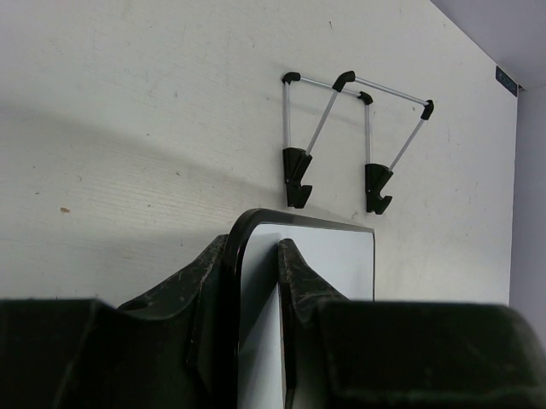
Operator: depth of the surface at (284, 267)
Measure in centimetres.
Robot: ~11 centimetres
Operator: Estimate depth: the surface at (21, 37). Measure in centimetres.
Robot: ~27 centimetres
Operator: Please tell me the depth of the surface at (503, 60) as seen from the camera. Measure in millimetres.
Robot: ~729 millimetres
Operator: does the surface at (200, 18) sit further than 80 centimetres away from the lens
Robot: nope
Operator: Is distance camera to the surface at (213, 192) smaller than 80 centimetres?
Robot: yep
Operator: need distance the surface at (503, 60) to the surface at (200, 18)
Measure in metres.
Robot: ~0.71 metres
